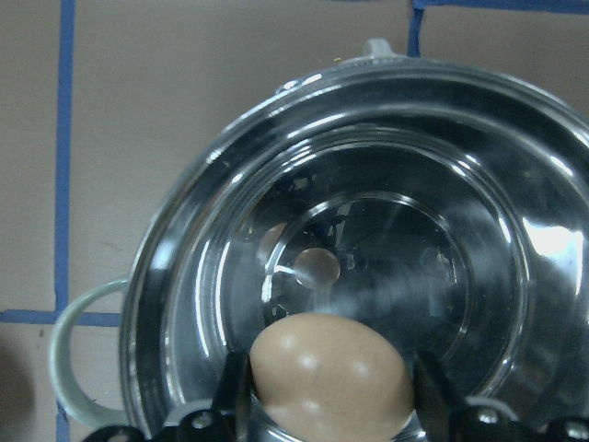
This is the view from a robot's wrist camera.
Query: How far would I have to move to get from pixel x=327, y=411 to the egg at x=330, y=372 in a straight line? (in millimetres)
Result: 12 millimetres
Query: Pixel x=282, y=261 vs the egg at x=330, y=372, which is nearer the lens?
(A) pixel x=282, y=261
(B) the egg at x=330, y=372
Result: (B) the egg at x=330, y=372
Query: is pixel x=354, y=413 more distant from the lens than pixel x=154, y=188
(A) Yes
(B) No
Result: (B) No
Query: Could you estimate how far pixel x=410, y=259 is from the camera?
(A) 835 millimetres
(B) 244 millimetres
(C) 451 millimetres
(D) 132 millimetres
Result: (B) 244 millimetres
Query: how far away is pixel x=142, y=112 from the camera in this shot
(A) 257 millimetres
(B) 126 millimetres
(C) 525 millimetres
Result: (A) 257 millimetres
